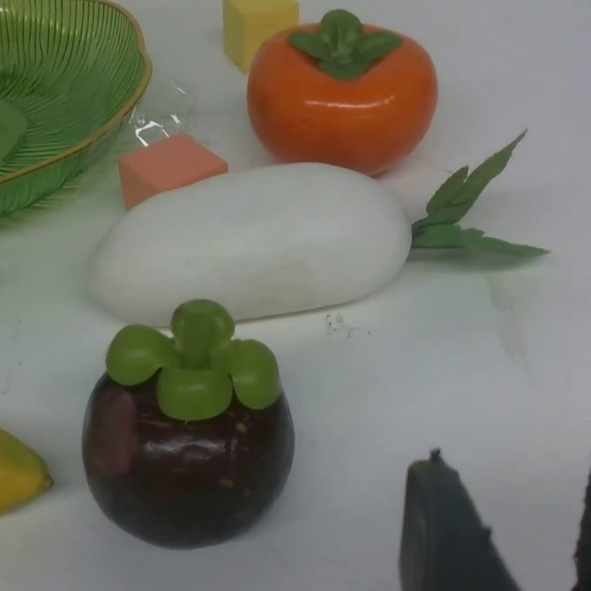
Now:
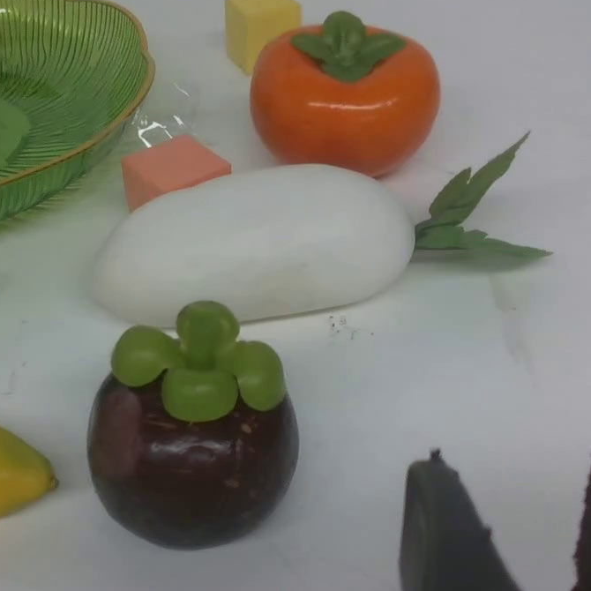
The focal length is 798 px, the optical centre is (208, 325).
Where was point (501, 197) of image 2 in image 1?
[498, 195]
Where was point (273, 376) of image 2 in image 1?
[268, 374]
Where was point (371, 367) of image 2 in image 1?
[368, 366]
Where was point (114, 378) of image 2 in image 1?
[108, 378]
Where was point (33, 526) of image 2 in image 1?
[28, 525]
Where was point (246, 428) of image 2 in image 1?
[241, 427]
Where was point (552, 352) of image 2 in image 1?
[549, 350]
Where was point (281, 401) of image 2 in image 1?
[277, 400]
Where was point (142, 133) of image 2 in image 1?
[139, 132]
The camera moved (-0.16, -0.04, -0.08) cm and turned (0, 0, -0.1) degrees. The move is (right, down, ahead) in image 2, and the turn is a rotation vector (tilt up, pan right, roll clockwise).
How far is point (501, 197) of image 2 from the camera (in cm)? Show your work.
Same point in image 1: (498, 195)
Lens distortion: small
Without the rotation = (498, 195) rotated by (0, 0, 0.1) degrees = (498, 196)
Shift in x = 498 - 501 = -3 px, too small to triangulate
Depth by eye: about 37.5 cm
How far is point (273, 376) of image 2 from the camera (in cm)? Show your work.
Same point in image 1: (268, 374)
Lens distortion: small
Without the rotation = (268, 374) rotated by (0, 0, 0.1) degrees = (268, 374)
Shift in x = 268 - 273 = -5 px, too small to triangulate
Depth by eye: about 22.7 cm
